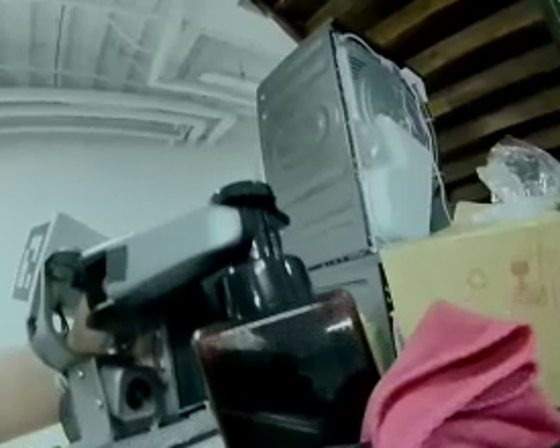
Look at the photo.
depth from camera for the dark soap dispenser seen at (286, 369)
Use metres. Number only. 0.111
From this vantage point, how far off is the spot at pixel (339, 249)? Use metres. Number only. 0.963
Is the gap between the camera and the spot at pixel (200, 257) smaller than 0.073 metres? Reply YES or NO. NO
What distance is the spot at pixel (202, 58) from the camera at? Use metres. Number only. 2.191
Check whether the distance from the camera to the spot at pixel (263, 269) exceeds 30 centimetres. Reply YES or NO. NO
